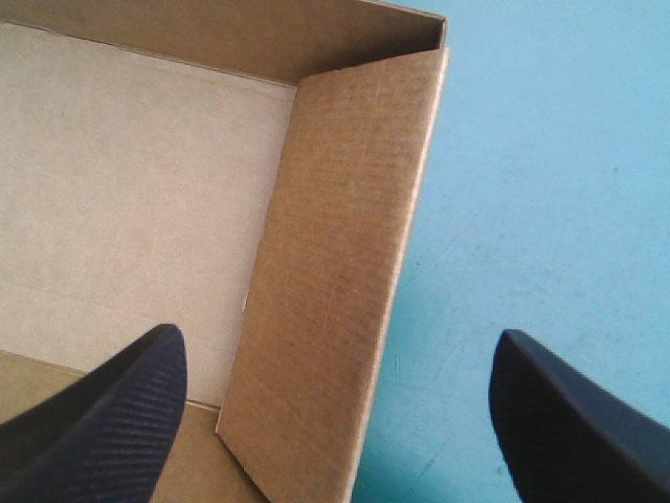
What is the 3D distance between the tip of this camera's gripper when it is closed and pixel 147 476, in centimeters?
4.6

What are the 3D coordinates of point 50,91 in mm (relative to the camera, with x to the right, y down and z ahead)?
(-157, -75, 289)

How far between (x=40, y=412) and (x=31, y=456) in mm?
15

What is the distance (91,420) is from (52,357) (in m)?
0.240

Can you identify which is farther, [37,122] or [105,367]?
[37,122]

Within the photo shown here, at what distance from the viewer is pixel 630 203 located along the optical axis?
275 millimetres

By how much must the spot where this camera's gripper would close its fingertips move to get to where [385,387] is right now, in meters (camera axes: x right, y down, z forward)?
(0.026, 0.053, 0.154)

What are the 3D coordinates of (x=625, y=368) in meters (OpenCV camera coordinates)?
(0.152, 0.073, 0.272)

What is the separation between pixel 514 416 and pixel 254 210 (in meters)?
0.200

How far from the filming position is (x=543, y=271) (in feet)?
0.903

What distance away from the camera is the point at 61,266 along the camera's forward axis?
287mm

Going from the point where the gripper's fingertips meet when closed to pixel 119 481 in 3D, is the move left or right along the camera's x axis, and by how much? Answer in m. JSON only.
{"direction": "left", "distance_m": 0.038}

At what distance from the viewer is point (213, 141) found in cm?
28.6

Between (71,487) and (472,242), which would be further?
(472,242)

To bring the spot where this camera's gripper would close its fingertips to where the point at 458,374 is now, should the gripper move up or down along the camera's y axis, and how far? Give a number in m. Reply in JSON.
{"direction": "down", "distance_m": 0.046}

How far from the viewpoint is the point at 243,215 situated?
0.284m

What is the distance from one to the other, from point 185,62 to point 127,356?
0.729 ft

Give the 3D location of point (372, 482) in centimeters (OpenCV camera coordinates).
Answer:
(2.0, 13.4, 27.4)

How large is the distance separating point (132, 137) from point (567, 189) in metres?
0.238

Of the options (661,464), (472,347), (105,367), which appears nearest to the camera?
(661,464)

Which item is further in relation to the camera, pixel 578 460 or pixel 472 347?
pixel 472 347

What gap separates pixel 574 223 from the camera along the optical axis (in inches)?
10.85

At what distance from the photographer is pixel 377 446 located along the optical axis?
0.903ft

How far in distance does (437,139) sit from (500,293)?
3.51 inches

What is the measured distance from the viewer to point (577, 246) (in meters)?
0.275

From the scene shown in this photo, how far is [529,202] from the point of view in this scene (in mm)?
277

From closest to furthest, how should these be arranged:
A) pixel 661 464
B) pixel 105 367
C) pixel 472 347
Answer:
1. pixel 661 464
2. pixel 105 367
3. pixel 472 347
